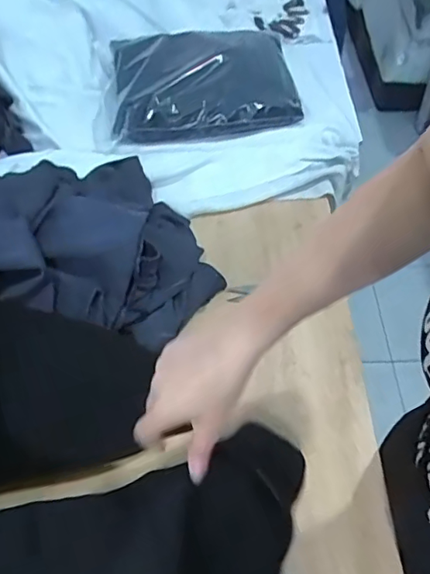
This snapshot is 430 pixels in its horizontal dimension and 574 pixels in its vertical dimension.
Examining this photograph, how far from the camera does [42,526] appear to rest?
38.1 centimetres

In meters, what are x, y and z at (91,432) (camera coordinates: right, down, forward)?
(-0.141, 0.165, 0.581)

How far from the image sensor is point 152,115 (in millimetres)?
958

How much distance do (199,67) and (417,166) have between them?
0.666 metres

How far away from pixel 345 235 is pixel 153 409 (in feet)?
0.664

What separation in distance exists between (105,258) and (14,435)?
23.2cm

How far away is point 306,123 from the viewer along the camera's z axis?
3.200 feet

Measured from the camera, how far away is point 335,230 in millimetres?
410

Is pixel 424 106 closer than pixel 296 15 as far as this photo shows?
No

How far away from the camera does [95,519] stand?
1.301 feet

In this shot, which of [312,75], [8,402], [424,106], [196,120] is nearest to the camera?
[8,402]

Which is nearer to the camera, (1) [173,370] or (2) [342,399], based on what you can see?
(1) [173,370]

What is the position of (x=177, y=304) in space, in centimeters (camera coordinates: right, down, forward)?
(-4.7, 2.3, 67.1)

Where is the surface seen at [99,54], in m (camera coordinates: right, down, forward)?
(-0.224, -0.443, 1.075)

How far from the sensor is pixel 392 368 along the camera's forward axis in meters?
1.556

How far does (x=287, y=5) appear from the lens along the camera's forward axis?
1.305 m

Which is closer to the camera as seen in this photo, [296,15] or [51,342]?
[51,342]

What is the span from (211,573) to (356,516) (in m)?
0.199

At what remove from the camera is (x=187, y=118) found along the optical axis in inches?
37.76

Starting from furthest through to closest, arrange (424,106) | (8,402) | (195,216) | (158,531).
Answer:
(424,106) → (195,216) → (8,402) → (158,531)

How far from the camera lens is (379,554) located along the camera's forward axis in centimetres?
49.0

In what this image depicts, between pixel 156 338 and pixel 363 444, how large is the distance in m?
0.270

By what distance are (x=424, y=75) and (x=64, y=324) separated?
228.6 centimetres
